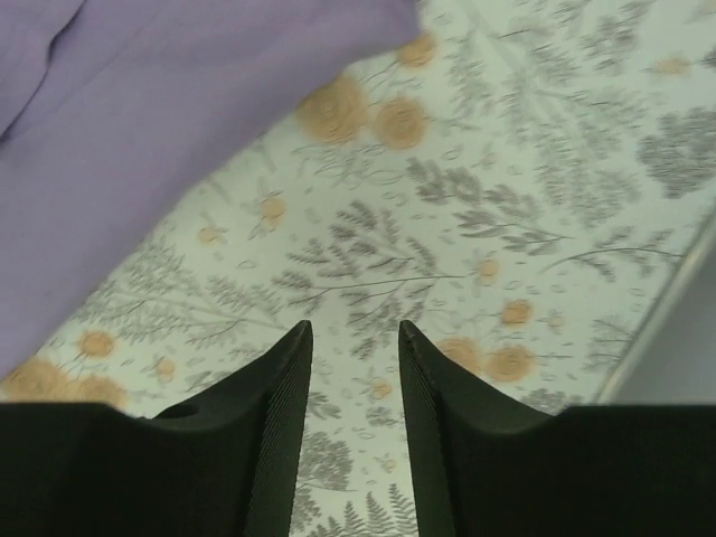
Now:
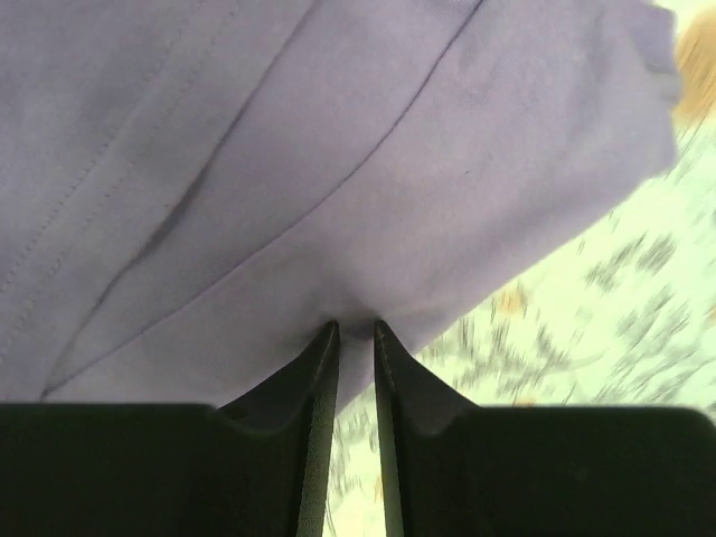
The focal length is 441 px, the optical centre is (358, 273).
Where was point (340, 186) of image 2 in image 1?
out of view
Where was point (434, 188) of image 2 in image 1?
out of view
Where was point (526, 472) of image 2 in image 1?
on the gripper
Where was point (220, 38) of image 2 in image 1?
out of view
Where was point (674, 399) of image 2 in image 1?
[633, 43]
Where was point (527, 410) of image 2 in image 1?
on the gripper
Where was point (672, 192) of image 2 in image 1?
out of view
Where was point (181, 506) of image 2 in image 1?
on the gripper
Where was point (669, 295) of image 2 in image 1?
out of view
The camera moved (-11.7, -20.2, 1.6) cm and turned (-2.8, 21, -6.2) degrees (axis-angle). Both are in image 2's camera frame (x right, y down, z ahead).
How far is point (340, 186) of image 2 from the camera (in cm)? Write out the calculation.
In image 1: out of view, so can't triangulate
Estimated depth ≈ 13.5 cm
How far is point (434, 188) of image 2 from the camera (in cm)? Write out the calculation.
In image 1: out of view, so can't triangulate
Estimated depth ≈ 14.5 cm
